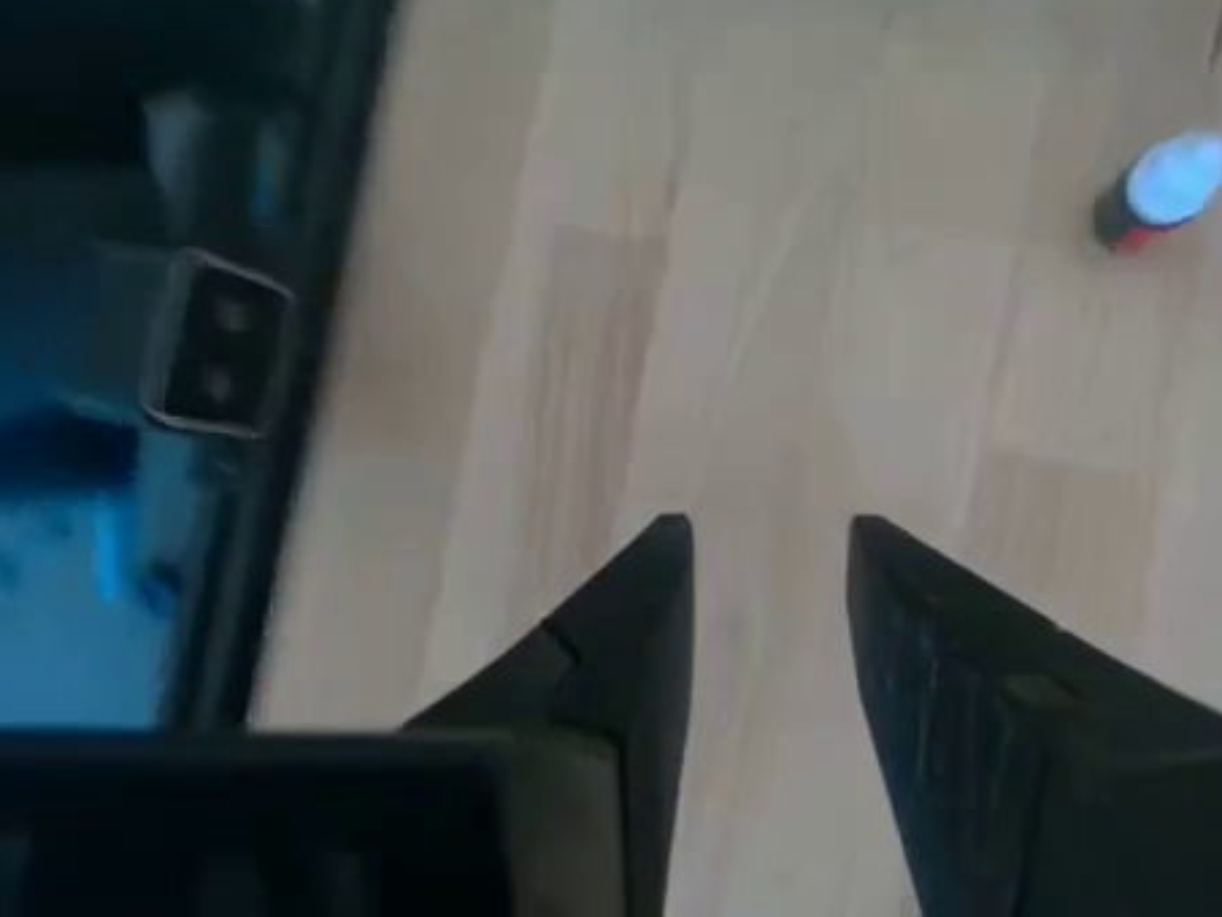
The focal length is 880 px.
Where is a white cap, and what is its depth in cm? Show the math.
Pixel: (1180, 174)
Edges: (1153, 147), (1206, 200)
Span in pixels = √((1206 - 1153)² + (200 - 147)²) = 75 px
Actual span ≈ 1.7 cm
Distance from the camera = focal length · actual span / span in pixels = 880 · 1.7 / 75 = 19.9 cm
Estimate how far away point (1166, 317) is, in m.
0.228
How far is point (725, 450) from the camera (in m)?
0.240
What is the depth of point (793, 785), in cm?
23.1
